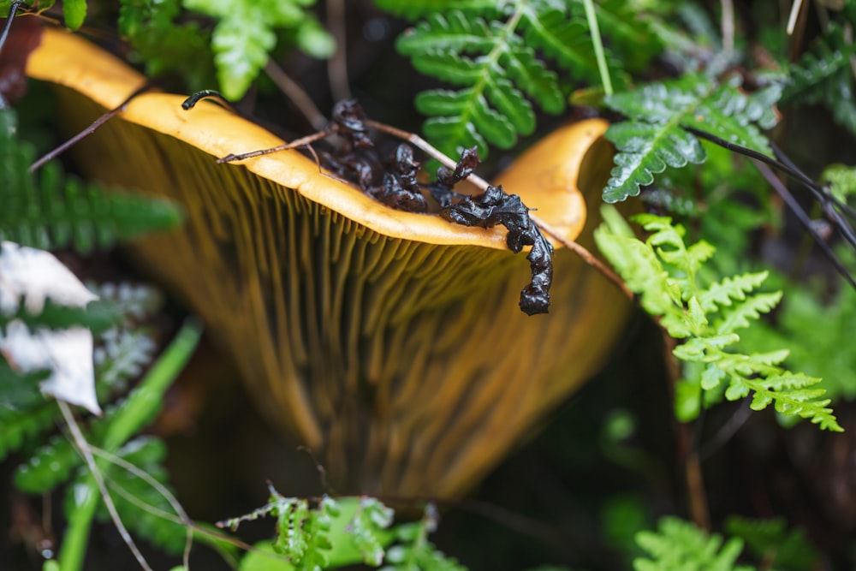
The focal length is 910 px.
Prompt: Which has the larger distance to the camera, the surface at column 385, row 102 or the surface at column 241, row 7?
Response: The surface at column 385, row 102, I'd say.

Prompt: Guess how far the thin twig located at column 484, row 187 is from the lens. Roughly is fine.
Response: Approximately 15 cm.

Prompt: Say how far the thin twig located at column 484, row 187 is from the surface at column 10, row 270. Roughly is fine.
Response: Estimated: 8 cm.

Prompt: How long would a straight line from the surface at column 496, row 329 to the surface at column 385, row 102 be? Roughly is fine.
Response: I get 7 cm.

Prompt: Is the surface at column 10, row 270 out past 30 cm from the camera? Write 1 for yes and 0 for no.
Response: 0

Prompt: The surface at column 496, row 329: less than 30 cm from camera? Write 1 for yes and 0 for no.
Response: 1

